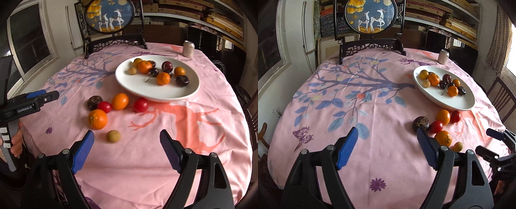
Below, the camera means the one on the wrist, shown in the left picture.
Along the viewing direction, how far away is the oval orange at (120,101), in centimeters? ~21.0 centimeters
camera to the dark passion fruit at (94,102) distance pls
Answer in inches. ~8.8 inches
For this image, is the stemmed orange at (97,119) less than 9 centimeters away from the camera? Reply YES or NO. NO
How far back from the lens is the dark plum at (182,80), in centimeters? ~23.7 centimeters
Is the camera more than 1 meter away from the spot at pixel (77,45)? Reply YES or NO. YES
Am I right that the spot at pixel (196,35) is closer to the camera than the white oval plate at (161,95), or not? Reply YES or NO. NO
